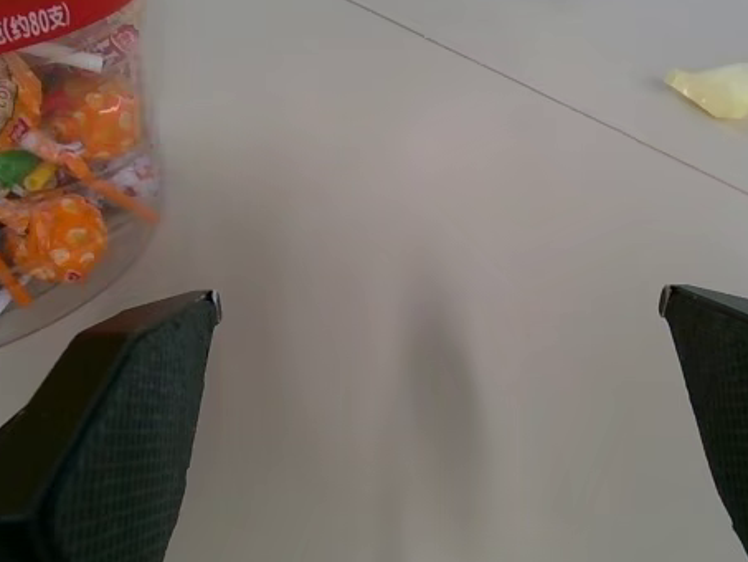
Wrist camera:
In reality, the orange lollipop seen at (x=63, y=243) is 0.024 metres wide.
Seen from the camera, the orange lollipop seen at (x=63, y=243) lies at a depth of 0.170 metres.
